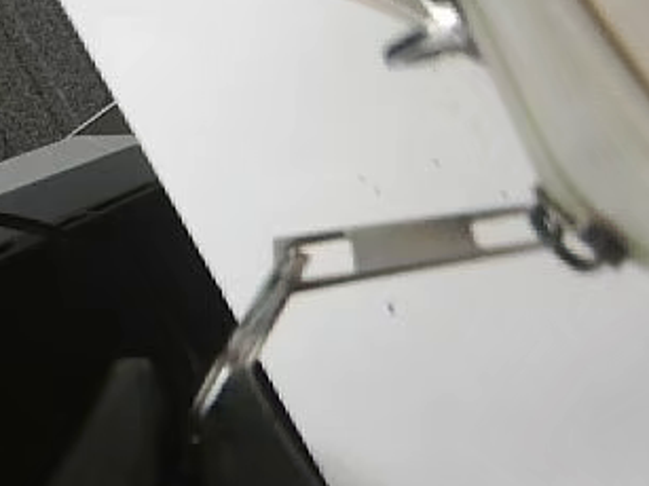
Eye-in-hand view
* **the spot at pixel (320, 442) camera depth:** 25 centimetres
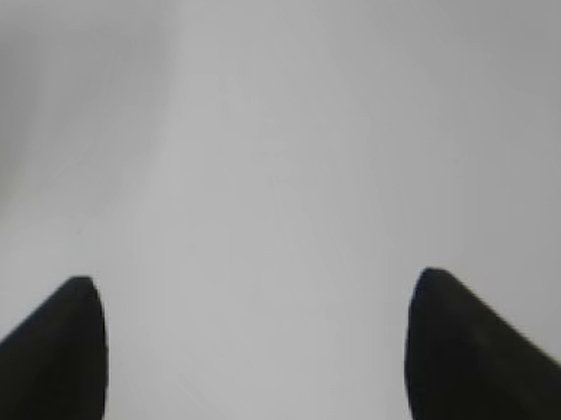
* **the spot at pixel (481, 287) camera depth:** 35 centimetres
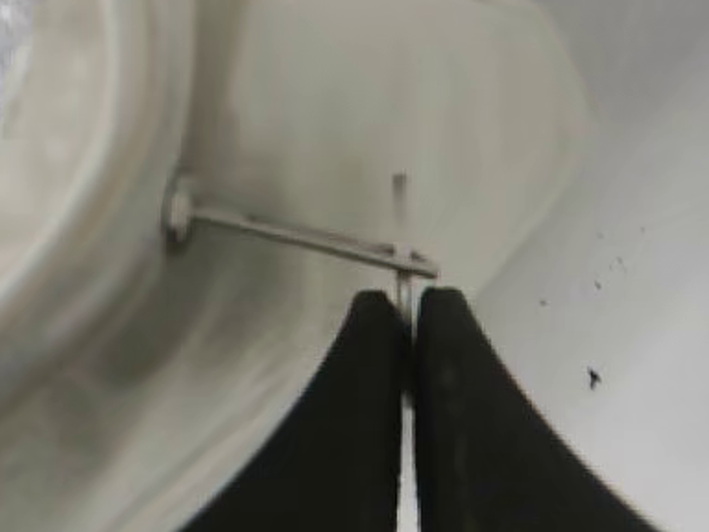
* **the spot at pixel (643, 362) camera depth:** 18 centimetres
